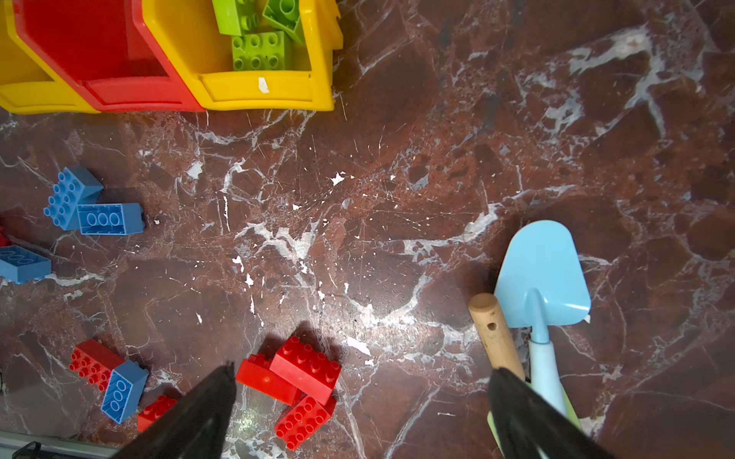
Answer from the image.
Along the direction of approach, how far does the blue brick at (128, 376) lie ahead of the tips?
Around 14.7cm.
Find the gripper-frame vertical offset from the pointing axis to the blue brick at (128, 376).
Down 20.1cm.
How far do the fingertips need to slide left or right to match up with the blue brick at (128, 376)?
Left 27.5cm.
